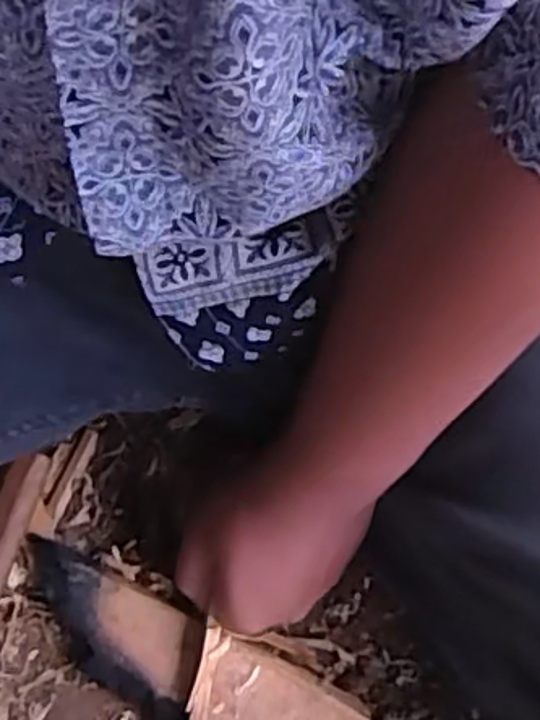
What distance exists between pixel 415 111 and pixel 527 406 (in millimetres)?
144

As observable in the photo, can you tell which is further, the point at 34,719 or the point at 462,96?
the point at 34,719

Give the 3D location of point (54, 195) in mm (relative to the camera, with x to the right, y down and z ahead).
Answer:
(-74, -56, 320)

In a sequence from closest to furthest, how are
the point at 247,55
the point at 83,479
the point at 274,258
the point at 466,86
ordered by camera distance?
the point at 247,55 < the point at 466,86 < the point at 274,258 < the point at 83,479

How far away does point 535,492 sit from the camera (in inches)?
15.06

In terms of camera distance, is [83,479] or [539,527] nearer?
[539,527]

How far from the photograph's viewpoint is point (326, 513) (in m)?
0.429

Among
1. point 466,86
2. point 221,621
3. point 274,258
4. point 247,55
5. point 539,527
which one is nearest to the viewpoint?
point 247,55

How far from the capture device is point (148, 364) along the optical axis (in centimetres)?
43.5

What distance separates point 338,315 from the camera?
366mm

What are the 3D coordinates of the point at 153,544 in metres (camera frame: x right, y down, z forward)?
(-0.068, 0.107, 0.528)

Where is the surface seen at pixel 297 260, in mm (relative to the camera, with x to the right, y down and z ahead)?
(10, -36, 342)

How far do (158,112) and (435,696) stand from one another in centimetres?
37.9

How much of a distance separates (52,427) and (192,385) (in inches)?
2.78

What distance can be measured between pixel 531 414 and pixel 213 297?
142mm

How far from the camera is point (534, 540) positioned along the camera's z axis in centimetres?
38.4

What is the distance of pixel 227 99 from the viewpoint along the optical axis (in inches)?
9.12

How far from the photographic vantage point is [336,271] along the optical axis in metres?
0.360

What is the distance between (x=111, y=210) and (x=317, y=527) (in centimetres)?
20.7

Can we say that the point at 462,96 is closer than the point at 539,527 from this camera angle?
Yes

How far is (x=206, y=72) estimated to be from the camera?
226 millimetres

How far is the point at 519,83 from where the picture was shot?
0.245 m

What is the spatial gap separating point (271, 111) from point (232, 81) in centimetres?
1.6
